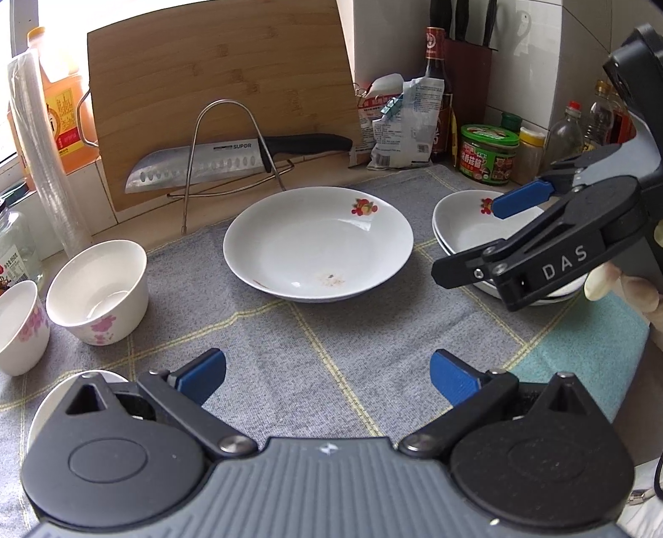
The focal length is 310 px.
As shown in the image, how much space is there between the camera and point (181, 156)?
0.322 metres

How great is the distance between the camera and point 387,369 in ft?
0.727

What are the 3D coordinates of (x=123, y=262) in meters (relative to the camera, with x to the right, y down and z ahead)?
(-0.202, -0.008, 0.259)

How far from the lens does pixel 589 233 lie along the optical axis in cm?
8.7

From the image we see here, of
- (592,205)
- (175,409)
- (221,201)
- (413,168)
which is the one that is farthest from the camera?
(413,168)

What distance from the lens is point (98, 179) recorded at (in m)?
0.346

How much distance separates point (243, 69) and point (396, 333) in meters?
0.354

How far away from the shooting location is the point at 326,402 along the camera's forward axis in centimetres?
20.3

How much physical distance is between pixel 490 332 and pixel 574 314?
0.111 metres

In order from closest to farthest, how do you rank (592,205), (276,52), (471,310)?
(592,205), (471,310), (276,52)

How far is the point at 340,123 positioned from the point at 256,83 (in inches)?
5.17

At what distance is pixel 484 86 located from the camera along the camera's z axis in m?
0.469

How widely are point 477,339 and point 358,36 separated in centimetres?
49.5

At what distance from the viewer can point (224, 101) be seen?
302 mm

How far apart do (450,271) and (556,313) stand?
0.181 m

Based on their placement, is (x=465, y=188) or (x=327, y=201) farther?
(x=465, y=188)

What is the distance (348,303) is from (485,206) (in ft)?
0.724

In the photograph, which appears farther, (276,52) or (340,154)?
(340,154)

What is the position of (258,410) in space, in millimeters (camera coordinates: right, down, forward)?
(-51, 97, 198)

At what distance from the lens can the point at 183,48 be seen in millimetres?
283

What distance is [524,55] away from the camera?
0.389 meters

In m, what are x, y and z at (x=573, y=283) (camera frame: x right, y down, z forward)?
(0.237, 0.013, 0.240)

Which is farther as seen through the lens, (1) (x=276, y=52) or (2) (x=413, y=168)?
(2) (x=413, y=168)
